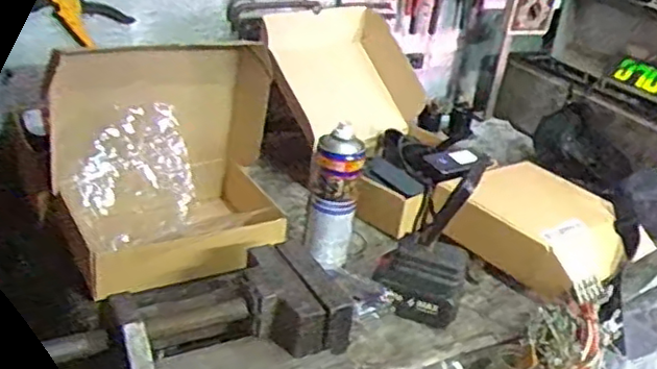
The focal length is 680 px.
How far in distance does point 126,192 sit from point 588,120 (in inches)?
37.50

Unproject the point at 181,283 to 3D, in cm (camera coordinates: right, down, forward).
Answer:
(-19.2, 12.9, 89.5)

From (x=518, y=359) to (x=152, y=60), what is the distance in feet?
1.981

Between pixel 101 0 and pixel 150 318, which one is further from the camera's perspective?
pixel 101 0

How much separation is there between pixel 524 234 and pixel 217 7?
2.111 feet

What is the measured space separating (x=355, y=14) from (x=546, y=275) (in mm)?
626

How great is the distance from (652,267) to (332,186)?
1.871 ft

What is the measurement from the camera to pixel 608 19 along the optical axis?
164.7 centimetres

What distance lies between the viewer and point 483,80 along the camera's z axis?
5.422 ft

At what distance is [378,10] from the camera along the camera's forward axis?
1.355 metres

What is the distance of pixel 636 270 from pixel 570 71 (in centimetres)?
73.5

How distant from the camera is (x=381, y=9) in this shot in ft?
4.455

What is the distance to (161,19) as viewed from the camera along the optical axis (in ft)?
3.755

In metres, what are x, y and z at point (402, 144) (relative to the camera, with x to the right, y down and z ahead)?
(0.132, -0.072, 1.220)

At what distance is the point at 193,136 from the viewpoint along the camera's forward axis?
1.035m

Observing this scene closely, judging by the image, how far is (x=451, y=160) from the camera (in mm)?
1183

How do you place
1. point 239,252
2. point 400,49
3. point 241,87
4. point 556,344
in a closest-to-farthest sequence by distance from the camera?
1. point 556,344
2. point 239,252
3. point 241,87
4. point 400,49

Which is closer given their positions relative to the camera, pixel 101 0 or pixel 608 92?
pixel 101 0

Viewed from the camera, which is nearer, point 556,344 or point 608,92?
point 556,344

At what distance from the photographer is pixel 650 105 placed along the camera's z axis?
4.906 ft

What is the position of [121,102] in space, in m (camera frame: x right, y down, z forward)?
(-0.286, -0.113, 0.943)

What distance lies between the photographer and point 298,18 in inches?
48.86

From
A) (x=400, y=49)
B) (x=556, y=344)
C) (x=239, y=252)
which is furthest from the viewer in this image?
(x=400, y=49)
